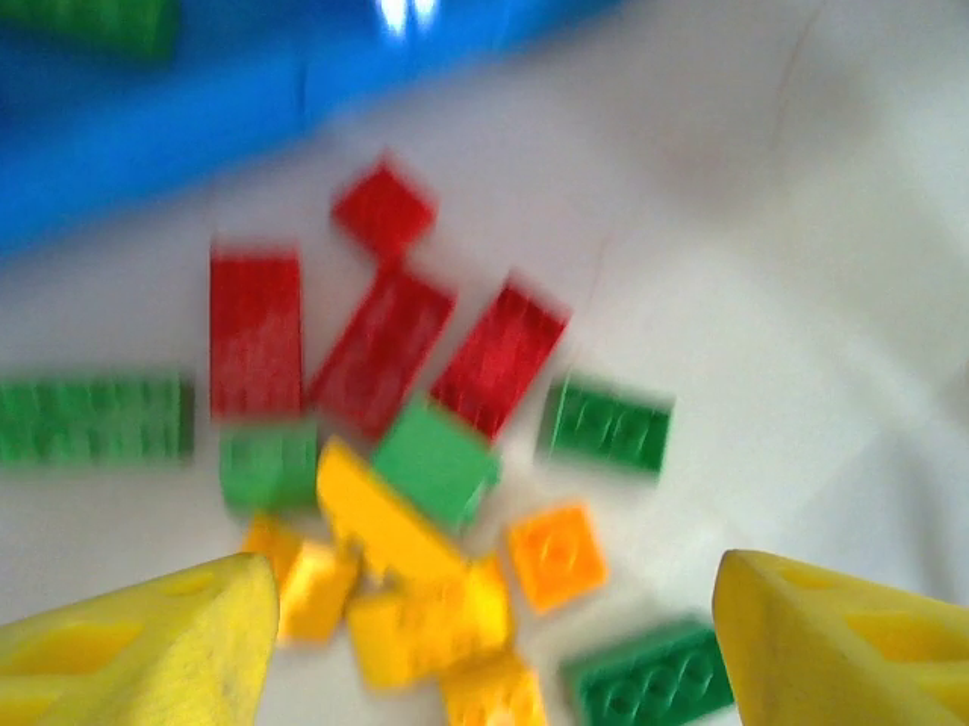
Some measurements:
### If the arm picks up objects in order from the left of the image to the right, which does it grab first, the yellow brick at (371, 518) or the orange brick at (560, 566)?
The yellow brick

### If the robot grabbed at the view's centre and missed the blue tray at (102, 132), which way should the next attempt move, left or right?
Left

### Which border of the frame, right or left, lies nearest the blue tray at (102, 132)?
Left

